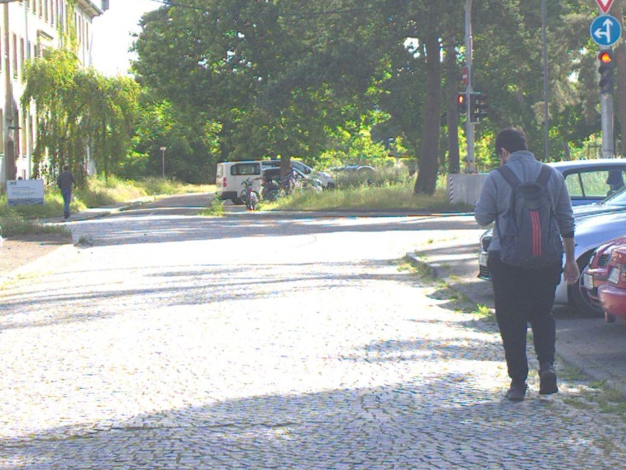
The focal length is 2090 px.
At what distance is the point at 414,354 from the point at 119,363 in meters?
2.43

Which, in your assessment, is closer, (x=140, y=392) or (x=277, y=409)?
(x=277, y=409)

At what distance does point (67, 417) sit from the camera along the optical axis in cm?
1258

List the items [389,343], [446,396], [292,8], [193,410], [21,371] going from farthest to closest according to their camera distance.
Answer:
[292,8] → [389,343] → [21,371] → [446,396] → [193,410]

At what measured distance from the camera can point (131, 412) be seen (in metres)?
12.7

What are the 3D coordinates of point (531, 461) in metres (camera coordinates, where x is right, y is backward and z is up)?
(1.12, -10.77, -1.15)

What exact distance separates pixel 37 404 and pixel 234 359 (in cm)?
297

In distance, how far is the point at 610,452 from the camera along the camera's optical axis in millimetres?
11118

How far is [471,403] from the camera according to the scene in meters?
13.4

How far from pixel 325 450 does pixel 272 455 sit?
353 mm

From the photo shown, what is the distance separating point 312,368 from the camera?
50.3 ft

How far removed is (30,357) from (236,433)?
5093mm

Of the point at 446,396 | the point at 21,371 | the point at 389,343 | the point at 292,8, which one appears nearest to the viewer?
the point at 446,396

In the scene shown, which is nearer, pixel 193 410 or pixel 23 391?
pixel 193 410

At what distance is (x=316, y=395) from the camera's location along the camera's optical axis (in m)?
13.6

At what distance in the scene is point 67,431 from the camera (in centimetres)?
1180

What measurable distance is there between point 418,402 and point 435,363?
255 cm

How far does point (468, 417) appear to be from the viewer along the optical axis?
41.5 ft

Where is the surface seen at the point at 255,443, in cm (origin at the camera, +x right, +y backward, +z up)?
(-31, -1117, -110)

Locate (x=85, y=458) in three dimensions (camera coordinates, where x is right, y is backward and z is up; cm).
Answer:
(-116, -1067, -113)

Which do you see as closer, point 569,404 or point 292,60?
point 569,404

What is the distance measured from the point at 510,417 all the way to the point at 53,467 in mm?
3191

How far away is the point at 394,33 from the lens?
68403mm
